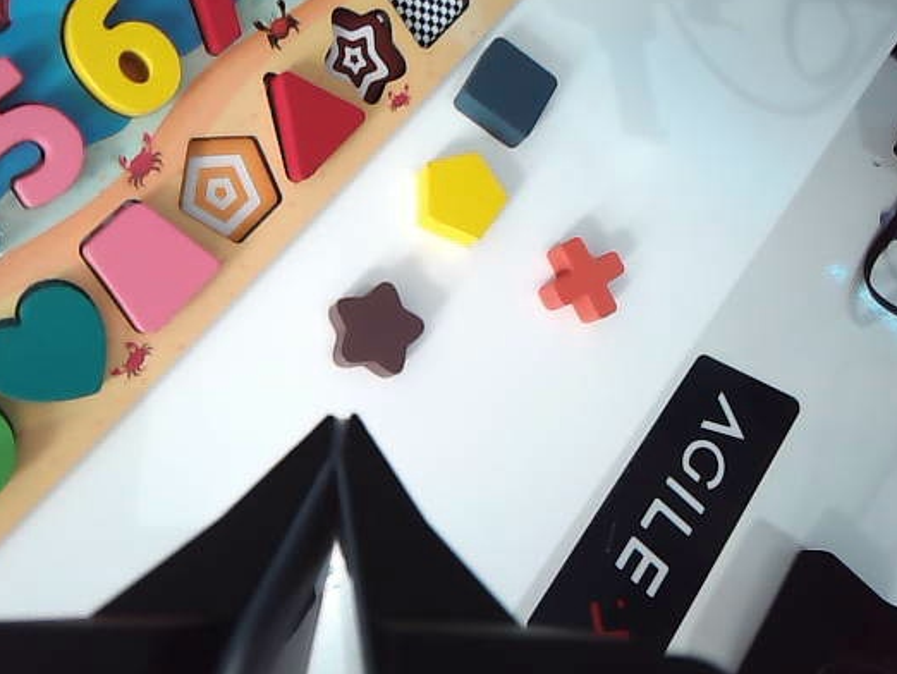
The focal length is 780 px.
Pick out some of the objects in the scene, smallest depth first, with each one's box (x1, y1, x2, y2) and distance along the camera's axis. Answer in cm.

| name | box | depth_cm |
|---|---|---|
| pink trapezoid block | [81, 201, 220, 332] | 24.1 |
| red triangle block | [266, 72, 366, 182] | 26.6 |
| brown star block | [330, 282, 424, 377] | 27.4 |
| brown star block | [326, 7, 407, 105] | 28.5 |
| yellow pentagon block | [418, 153, 509, 246] | 29.4 |
| red cross block | [540, 237, 624, 323] | 30.4 |
| dark blue square block | [455, 38, 557, 148] | 30.6 |

